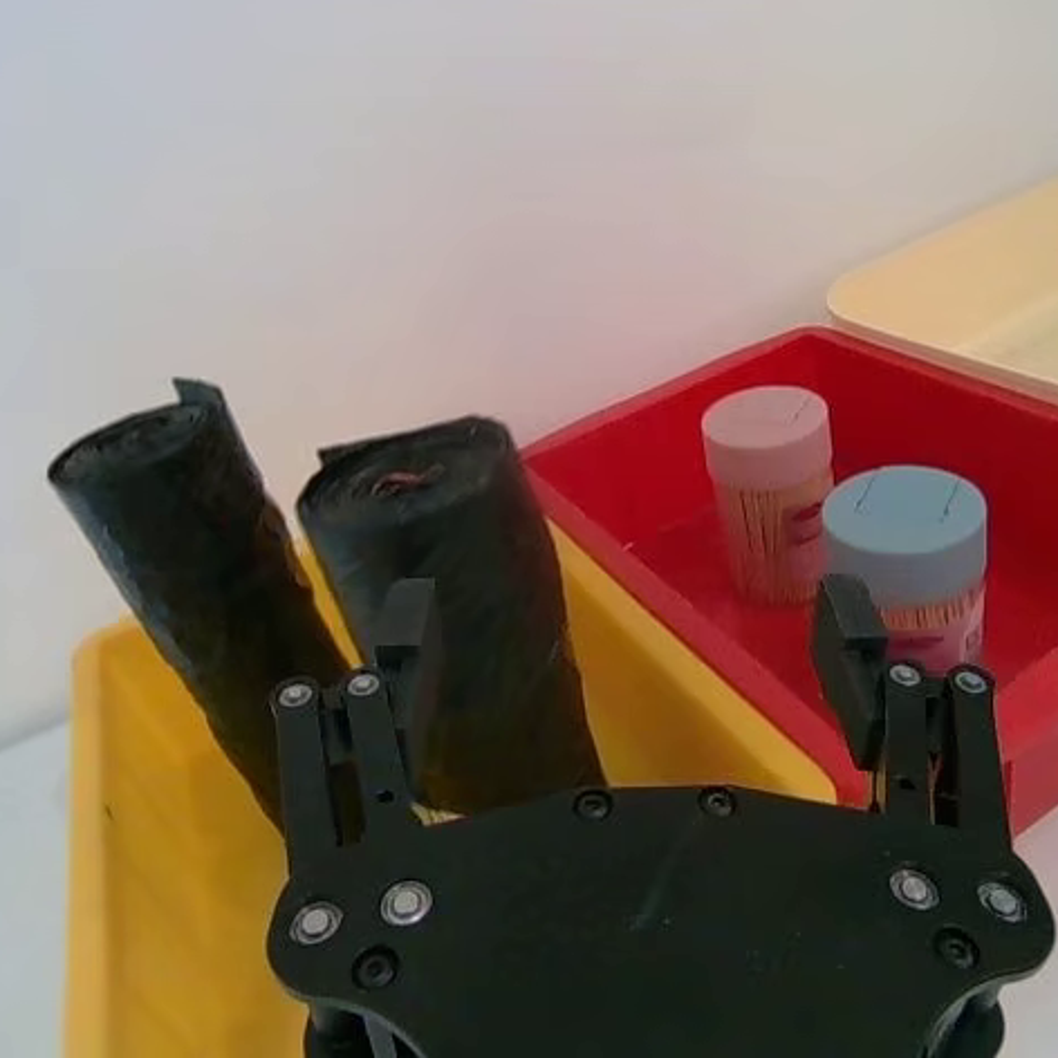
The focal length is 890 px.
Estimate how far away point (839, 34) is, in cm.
48.2
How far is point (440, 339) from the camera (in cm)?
43.3
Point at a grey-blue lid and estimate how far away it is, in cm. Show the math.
Position in the image: (906, 525)
Edge pixels: (826, 536), (985, 536)
Size in pixels = 985 - 826 = 159 px
True size ≈ 4.5 cm
Distance = focal length * true size / size in pixels = 890 * 4.5 / 159 = 25.2 cm
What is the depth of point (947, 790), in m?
0.14
